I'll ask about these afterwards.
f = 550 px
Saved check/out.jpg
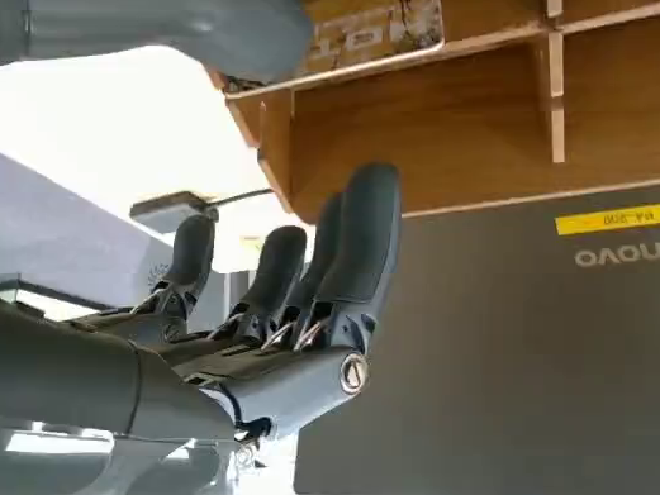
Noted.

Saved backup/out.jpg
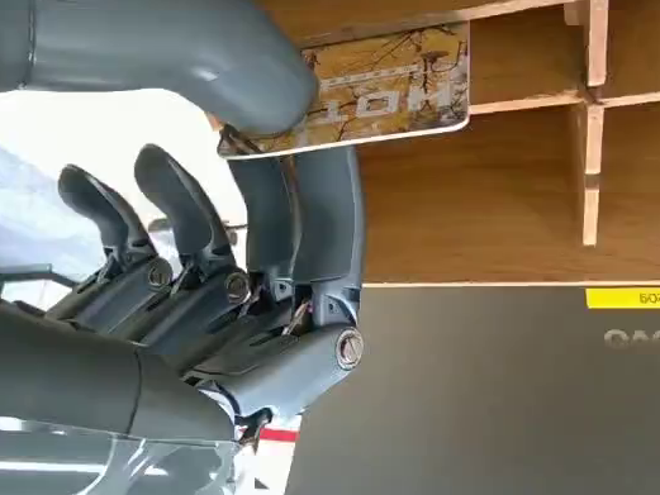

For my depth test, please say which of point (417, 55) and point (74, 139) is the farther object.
Point (74, 139).
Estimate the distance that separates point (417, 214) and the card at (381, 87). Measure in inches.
3 inches.
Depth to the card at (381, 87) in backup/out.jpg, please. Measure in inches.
5 inches.
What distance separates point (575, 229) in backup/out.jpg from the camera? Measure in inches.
7 inches.
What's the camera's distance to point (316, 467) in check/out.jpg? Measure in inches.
11 inches.
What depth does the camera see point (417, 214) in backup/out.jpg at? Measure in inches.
7 inches.
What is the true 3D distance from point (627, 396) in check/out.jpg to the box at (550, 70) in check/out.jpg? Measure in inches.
6 inches.
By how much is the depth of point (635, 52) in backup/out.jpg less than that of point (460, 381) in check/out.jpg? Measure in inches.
6 inches.
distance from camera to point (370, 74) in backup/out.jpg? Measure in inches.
5 inches.
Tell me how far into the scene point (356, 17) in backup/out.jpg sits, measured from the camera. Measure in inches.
5 inches.
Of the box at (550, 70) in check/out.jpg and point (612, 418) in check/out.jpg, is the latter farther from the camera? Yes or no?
Yes.
